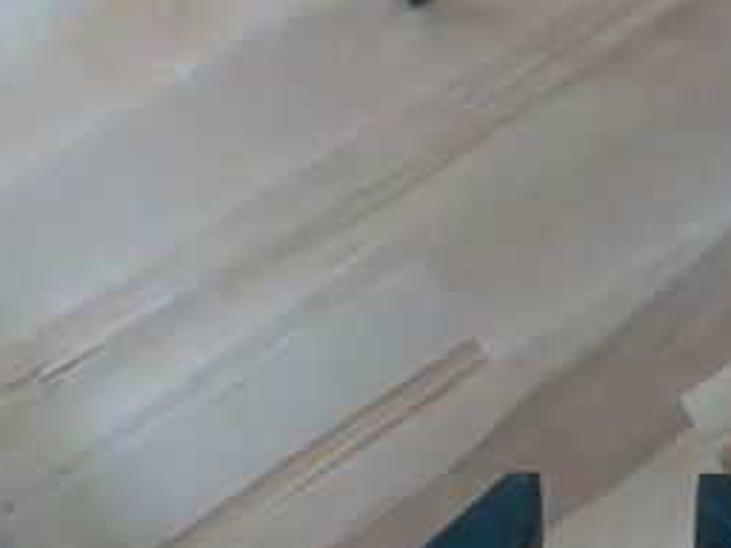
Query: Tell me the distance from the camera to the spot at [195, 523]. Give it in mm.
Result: Around 306 millimeters
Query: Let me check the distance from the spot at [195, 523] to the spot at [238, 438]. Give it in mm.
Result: Around 30 millimeters
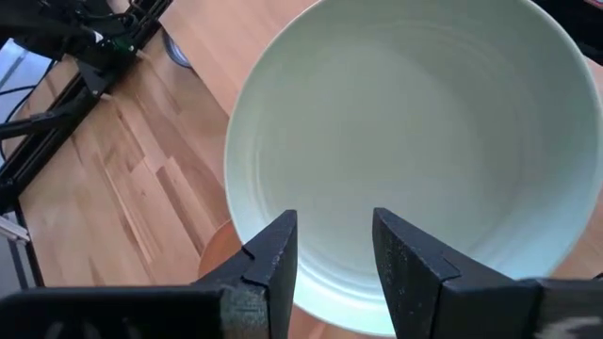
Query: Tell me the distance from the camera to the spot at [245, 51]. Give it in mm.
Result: Around 273 millimeters
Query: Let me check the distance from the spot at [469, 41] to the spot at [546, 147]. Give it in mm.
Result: Around 67 millimeters
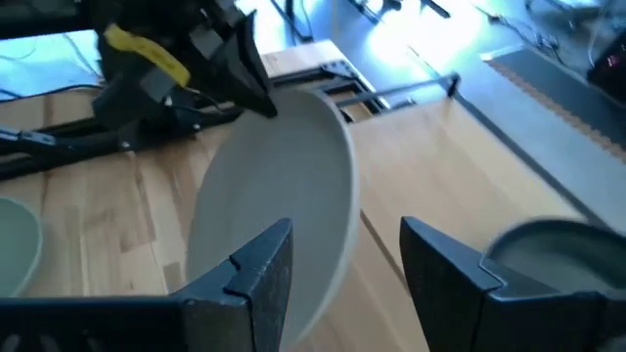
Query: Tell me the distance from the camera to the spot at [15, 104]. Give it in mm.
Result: Around 544 millimeters
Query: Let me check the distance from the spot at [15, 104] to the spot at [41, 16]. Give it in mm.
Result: Around 207 millimeters
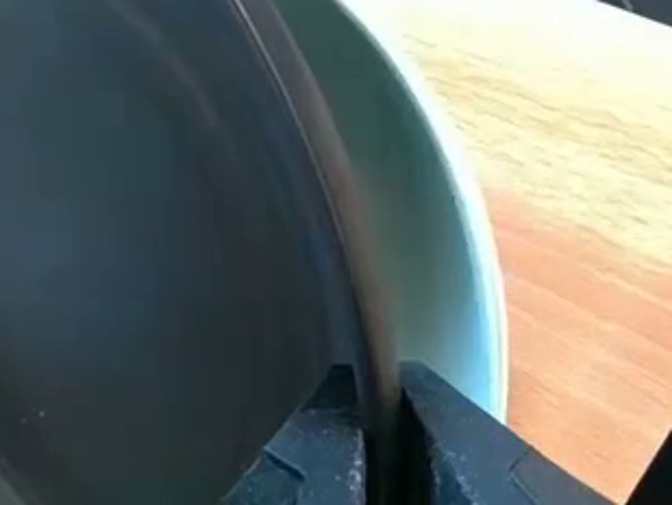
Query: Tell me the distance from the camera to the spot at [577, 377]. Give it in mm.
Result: Around 167 millimeters
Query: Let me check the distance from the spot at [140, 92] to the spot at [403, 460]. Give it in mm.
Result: Around 85 millimeters
